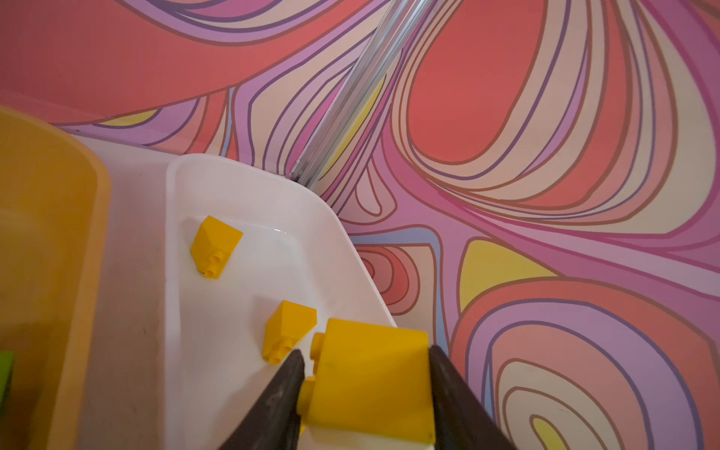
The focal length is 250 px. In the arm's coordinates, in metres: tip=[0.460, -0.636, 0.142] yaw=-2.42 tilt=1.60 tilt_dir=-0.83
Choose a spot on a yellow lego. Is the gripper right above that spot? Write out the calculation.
Yellow lego: pixel (368, 391)
Spot straight below the gripper: (360, 366)
Error right in the picture ~ -0.005 m, after correcting for the viewing angle (in raw pixels, the point is right of the landing spot)
Error up in the picture ~ -0.016 m
Picture right, in the arm's axes = (cos(yaw), sin(yaw)) = (cos(-2.42), sin(-2.42)) = (-0.751, -0.661)
Picture up, in the arm's axes = (-sin(yaw), cos(yaw)) = (0.661, -0.751)
Move = error right * picture right + error up * picture up = -0.005 * (-0.751, -0.661) + (-0.016) * (0.661, -0.751) = (-0.007, 0.015) m
Target = tip + move = (0.460, -0.636) + (-0.007, 0.015) = (0.453, -0.621) m
Distance to move = sqrt((-0.007)**2 + 0.015**2) = 0.017 m
Lined up (within 0.02 m)? 0.017 < 0.02, so yes
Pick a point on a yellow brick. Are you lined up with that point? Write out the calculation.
Yellow brick: pixel (293, 319)
Spot straight below the gripper: (360, 366)
Error right in the picture ~ -0.002 m
Error up in the picture ~ 0.086 m
Picture right, in the arm's axes = (cos(yaw), sin(yaw)) = (cos(-2.42), sin(-2.42)) = (-0.751, -0.661)
Picture up, in the arm's axes = (-sin(yaw), cos(yaw)) = (0.661, -0.751)
Move = error right * picture right + error up * picture up = -0.002 * (-0.751, -0.661) + 0.086 * (0.661, -0.751) = (0.058, -0.063) m
Target = tip + move = (0.460, -0.636) + (0.058, -0.063) = (0.518, -0.699) m
Distance to move = sqrt(0.058**2 + (-0.063)**2) = 0.086 m
Lined up (within 0.02 m)? 0.086 >= 0.02, so no
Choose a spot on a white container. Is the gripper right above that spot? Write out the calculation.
White container: pixel (296, 261)
Spot straight below the gripper: (360, 366)
Error right in the picture ~ -0.009 m
Error up in the picture ~ 0.186 m
Picture right, in the arm's axes = (cos(yaw), sin(yaw)) = (cos(-2.42), sin(-2.42)) = (-0.751, -0.661)
Picture up, in the arm's axes = (-sin(yaw), cos(yaw)) = (0.661, -0.751)
Move = error right * picture right + error up * picture up = -0.009 * (-0.751, -0.661) + 0.186 * (0.661, -0.751) = (0.130, -0.134) m
Target = tip + move = (0.460, -0.636) + (0.130, -0.134) = (0.590, -0.770) m
Distance to move = sqrt(0.130**2 + (-0.134)**2) = 0.187 m
Lined up (within 0.02 m)? 0.187 >= 0.02, so no
